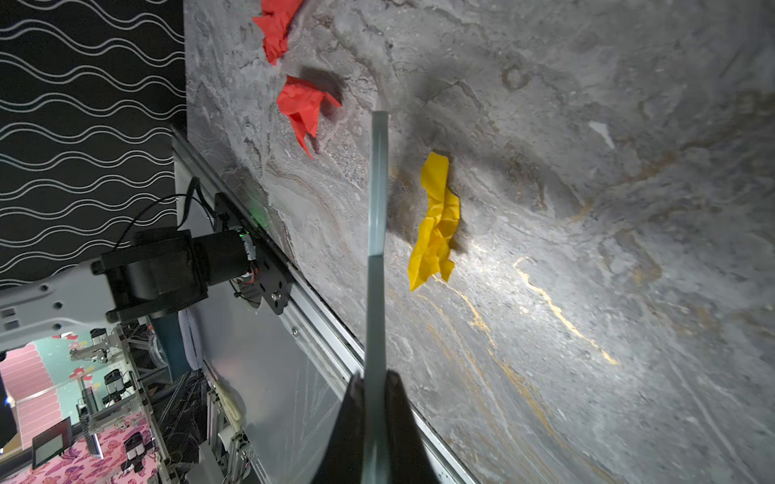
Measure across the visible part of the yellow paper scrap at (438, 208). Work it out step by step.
True size ≈ 7.9 cm
Endpoints: (429, 277), (446, 157)
Apparent size = √((446 - 429)² + (277 - 157)²) = 121 px
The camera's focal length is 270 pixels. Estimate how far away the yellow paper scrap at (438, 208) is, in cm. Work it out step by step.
Depth = focal length × true size / apparent size = 270 × 7.9 / 121 = 17.6 cm
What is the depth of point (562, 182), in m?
0.14
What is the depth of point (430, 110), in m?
0.18
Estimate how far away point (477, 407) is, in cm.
20.9
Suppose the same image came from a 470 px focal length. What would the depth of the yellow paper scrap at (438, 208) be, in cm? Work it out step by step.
Depth = focal length × true size / apparent size = 470 × 7.9 / 121 = 30.7 cm
